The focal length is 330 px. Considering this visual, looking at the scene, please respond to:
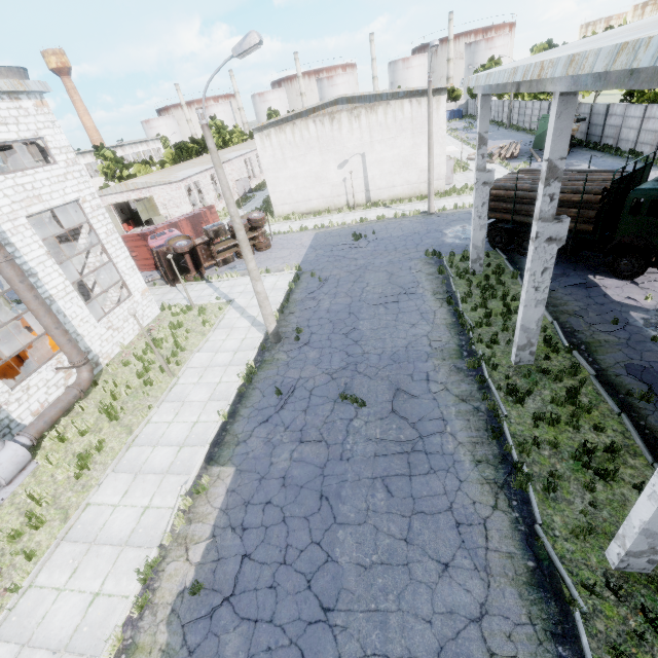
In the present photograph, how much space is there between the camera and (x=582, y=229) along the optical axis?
14359 mm

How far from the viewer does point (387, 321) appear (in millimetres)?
14758

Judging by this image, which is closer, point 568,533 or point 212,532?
point 568,533

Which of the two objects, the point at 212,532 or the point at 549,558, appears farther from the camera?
the point at 212,532

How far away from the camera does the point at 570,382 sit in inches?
400

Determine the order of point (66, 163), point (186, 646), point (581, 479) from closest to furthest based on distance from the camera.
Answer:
point (186, 646), point (581, 479), point (66, 163)

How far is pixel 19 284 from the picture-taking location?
38.0 ft

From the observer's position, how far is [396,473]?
8.77 m

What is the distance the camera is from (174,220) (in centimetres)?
2652

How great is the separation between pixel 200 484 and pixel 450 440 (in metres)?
7.19

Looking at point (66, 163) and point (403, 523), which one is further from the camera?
point (66, 163)

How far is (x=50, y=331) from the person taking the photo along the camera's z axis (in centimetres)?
1262

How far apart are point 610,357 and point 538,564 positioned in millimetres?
7475

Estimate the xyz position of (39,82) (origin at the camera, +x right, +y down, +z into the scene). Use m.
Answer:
(-12.08, -10.27, 13.73)

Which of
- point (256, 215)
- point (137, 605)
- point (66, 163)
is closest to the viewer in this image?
point (137, 605)

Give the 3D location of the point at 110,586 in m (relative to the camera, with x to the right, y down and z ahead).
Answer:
(-5.14, 6.06, 7.74)

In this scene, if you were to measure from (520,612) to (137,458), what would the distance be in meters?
11.0

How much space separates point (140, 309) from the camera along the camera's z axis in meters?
18.5

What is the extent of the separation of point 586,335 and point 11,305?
121 ft

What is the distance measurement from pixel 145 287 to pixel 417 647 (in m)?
19.6

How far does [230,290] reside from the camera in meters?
20.7

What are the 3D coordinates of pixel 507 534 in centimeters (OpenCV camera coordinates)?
(388, 447, 716)

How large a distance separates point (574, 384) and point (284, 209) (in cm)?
2904
